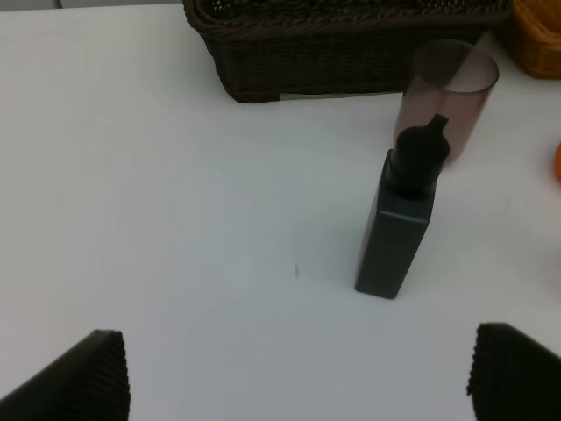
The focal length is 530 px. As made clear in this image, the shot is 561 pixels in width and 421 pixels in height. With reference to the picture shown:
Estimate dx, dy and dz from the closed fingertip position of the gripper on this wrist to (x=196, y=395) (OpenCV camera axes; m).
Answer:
(-0.063, 0.092, 0.236)

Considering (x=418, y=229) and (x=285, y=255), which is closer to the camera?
(x=418, y=229)

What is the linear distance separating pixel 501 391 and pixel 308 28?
1.271 feet

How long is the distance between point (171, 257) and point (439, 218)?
0.229m

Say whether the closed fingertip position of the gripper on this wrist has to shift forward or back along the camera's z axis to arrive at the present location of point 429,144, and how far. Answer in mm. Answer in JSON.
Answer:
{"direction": "forward", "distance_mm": 189}

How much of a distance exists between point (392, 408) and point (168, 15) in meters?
0.486

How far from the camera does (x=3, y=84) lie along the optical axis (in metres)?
0.532

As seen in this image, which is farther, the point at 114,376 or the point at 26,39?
the point at 26,39

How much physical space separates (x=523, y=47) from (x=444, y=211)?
0.224 meters

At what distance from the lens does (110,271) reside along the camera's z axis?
0.412 metres

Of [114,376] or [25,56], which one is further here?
[25,56]

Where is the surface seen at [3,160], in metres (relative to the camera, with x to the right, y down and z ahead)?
(-0.249, -0.047, 0.474)

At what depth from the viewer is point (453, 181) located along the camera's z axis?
487mm

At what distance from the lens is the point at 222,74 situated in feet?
1.697

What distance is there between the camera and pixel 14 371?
36.2cm

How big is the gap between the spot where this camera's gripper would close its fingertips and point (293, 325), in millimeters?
275

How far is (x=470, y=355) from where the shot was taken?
0.387 m

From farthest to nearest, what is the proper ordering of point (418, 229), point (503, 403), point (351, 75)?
point (351, 75)
point (418, 229)
point (503, 403)

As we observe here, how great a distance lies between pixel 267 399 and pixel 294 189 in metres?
0.186

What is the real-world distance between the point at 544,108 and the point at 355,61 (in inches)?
8.41

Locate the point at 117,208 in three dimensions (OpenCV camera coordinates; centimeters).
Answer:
(-14.2, -0.4, 44.9)

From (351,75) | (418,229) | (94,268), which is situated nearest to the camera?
(418,229)

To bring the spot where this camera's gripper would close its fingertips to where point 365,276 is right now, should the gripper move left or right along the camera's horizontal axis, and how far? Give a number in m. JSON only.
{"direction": "right", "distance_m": 0.055}

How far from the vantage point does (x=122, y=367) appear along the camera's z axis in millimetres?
120

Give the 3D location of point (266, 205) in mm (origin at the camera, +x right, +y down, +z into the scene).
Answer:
(-16, -7, 460)

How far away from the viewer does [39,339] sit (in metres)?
0.377

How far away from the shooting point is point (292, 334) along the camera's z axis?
38.9cm
